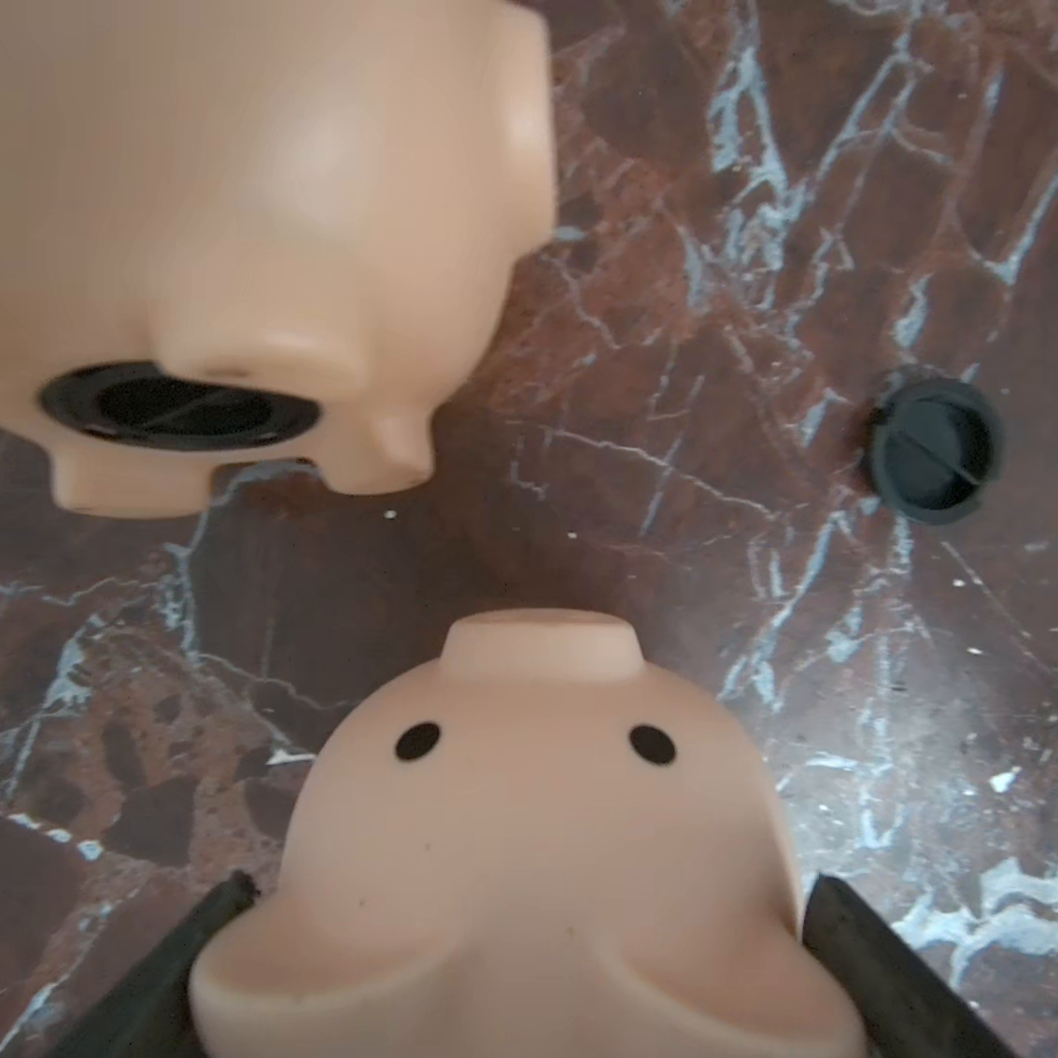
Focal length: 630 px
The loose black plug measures 3.6 cm across.
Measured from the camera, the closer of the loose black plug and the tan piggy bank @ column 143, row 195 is the tan piggy bank.
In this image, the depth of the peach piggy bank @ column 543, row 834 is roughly 8.5 cm.
